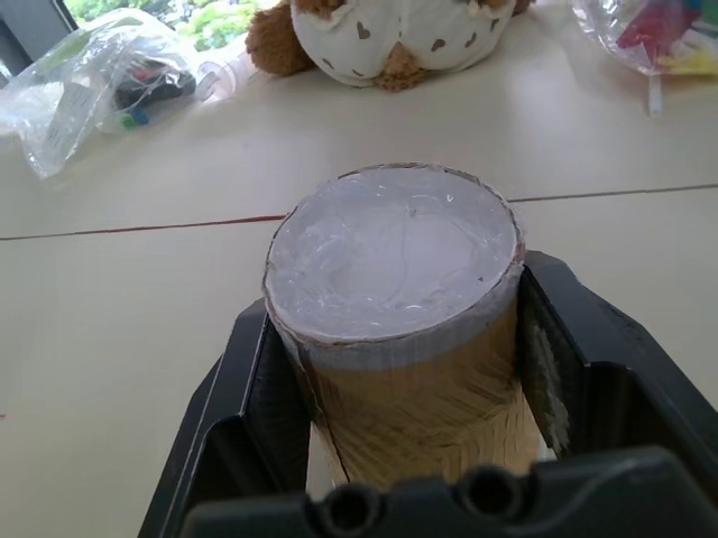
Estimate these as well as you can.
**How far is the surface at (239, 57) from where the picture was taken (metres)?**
The camera is 0.441m from the surface at (239, 57).

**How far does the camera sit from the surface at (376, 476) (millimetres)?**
It's about 82mm away.

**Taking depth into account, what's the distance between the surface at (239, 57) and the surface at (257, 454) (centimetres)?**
Straight line: 45.8cm.

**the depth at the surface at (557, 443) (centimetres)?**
The surface at (557, 443) sits about 6.9cm away.

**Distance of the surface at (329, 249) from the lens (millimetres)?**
It's roughly 83mm from the lens.

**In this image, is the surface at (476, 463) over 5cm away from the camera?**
Yes.

